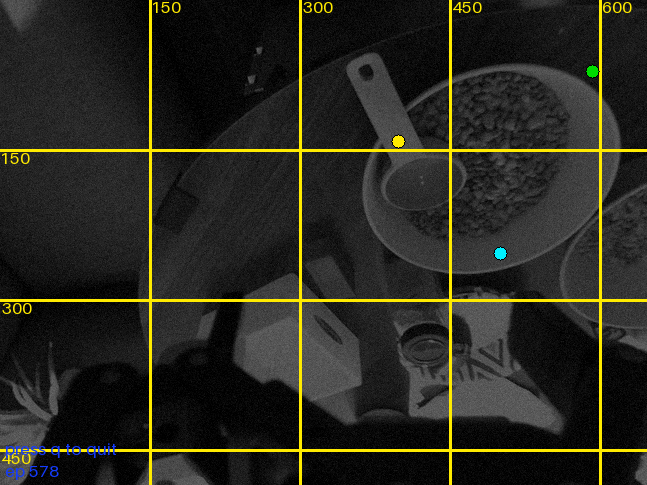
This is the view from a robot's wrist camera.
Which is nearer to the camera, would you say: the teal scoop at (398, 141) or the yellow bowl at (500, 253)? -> teal scoop
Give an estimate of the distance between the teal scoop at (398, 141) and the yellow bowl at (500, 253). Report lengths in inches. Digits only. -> 6.3
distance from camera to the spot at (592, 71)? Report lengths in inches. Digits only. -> 15.3
